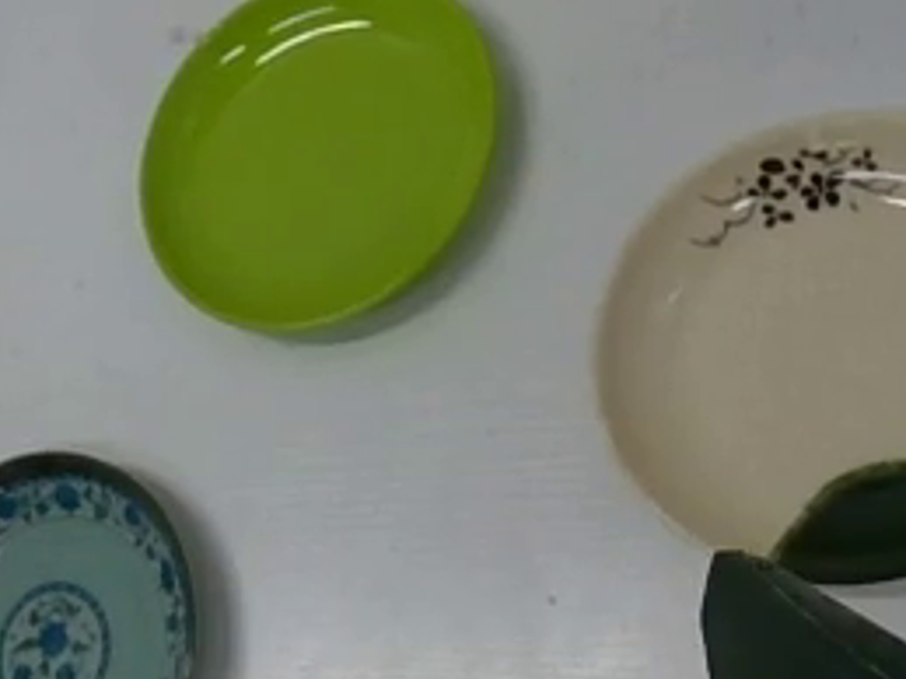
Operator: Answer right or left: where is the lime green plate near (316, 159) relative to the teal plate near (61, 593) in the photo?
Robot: right
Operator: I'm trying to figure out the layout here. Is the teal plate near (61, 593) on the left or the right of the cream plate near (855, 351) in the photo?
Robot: left
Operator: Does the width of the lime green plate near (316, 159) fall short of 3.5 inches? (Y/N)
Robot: N
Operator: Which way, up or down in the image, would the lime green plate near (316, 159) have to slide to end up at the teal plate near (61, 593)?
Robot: down
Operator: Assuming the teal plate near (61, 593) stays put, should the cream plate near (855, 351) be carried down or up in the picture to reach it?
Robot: down
